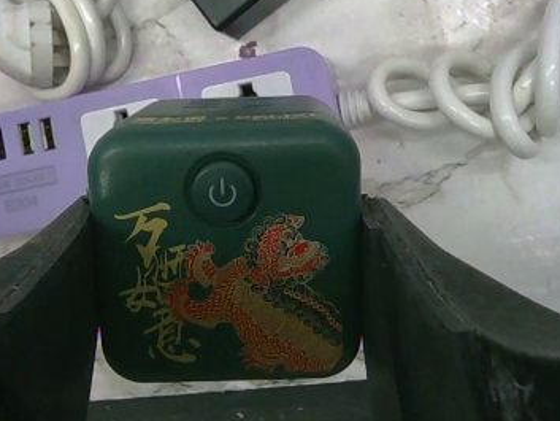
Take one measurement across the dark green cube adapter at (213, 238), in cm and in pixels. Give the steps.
Actual size ~ 5.3 cm
Endpoints: (95, 243), (360, 234)
Apparent size = sqrt((360 - 95)**2 + (243 - 234)**2) = 265 px
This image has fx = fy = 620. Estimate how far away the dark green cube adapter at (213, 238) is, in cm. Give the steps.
Distance from the camera = focal length * actual size / apparent size = 620 * 5.3 / 265 = 12.4 cm
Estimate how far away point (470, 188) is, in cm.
24.6
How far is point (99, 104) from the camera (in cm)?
24.2
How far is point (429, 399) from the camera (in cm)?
9.1
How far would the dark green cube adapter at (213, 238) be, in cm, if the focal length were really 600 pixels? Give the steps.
Distance from the camera = focal length * actual size / apparent size = 600 * 5.3 / 265 = 12.0 cm
